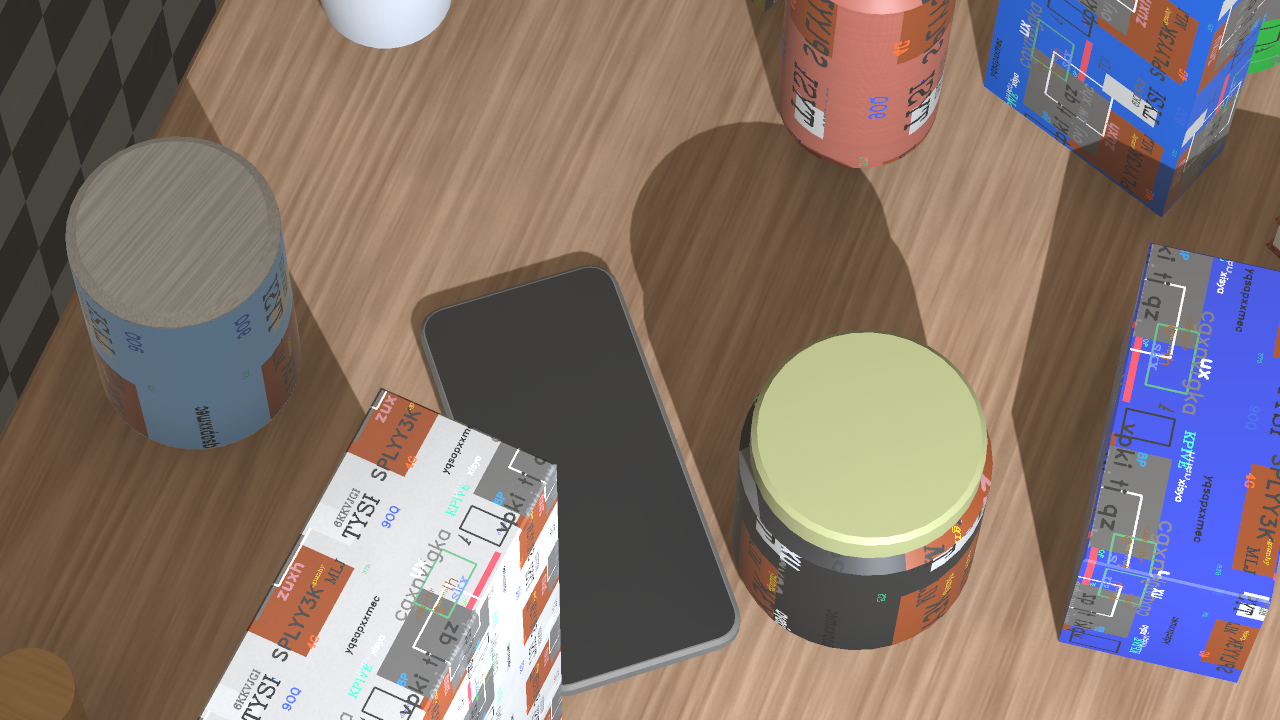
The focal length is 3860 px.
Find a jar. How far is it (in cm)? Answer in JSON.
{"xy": [861, 489], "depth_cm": 129.9}
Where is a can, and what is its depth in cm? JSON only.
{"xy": [185, 291], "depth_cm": 131.3}
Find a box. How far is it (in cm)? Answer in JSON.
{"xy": [1186, 472], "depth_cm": 132.4}
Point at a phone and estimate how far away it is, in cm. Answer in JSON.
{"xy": [611, 457], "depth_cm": 140.0}
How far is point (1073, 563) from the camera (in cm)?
139.3
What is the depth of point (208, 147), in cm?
133.7
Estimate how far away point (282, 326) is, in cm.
136.6
